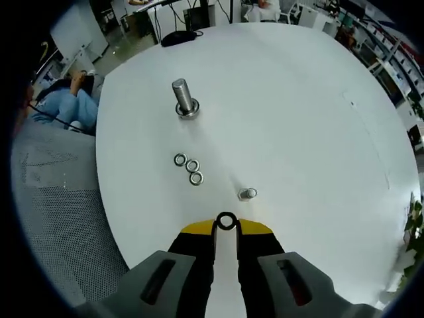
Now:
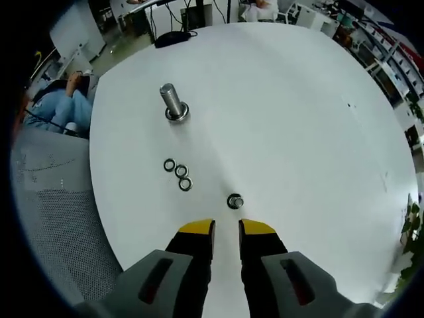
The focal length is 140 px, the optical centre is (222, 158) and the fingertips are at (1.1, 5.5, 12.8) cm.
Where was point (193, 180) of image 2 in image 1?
[203, 175]
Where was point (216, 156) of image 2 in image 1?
[226, 151]
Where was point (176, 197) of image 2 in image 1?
[186, 192]
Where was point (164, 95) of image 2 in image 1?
[176, 89]
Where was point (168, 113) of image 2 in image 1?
[178, 108]
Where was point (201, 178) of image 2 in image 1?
[212, 172]
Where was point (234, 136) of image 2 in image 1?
[243, 132]
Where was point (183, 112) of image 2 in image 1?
[194, 108]
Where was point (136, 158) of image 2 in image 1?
[145, 153]
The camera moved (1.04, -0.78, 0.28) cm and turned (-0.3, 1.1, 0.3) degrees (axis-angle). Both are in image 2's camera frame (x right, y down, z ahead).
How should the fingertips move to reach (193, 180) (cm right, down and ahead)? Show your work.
Match in image 1: (203, 175)
Lens distortion: small
Corrected for the turn = (203, 175) rotated by (0.3, -1.1, -0.3) degrees = (200, 174)
Parallax in x = 200 − 193 = 7 px, too small to triangulate
Depth by eye ≈ 17.9 cm
Right of the camera ≈ -3.9 cm
Down from the camera ≈ 2.9 cm
From the fingertips = (right, down, depth) − fingertips = (-3.9, 2.9, 17.9) − (1.1, 5.5, 12.8) = (-5.0, -2.6, 5.1) cm
Would closing now pinch that exact spot? no
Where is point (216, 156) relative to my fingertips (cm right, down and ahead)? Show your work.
Match in image 1: (226, 151)
Lens distortion: small
Corrected for the turn = (226, 151) rotated by (0.3, -1.1, -0.3) degrees = (223, 150)
Parallax in x = 223 − 216 = 7 px, too small to triangulate
Depth by eye ≈ 18.8 cm
Right of the camera = (x − centre x) × depth / focal length = (216 − 222) × 18.8 / 140 = -0.8 cm
Down from the camera = (y − centre y) × depth / focal length = (156 − 158) × 18.8 / 140 = -0.3 cm
From the fingertips = (right, down, depth) − fingertips = (-0.8, -0.3, 18.8) − (1.1, 5.5, 12.8) = (-1.9, -5.8, 6.0) cm
Would closing now pinch that exact spot? no
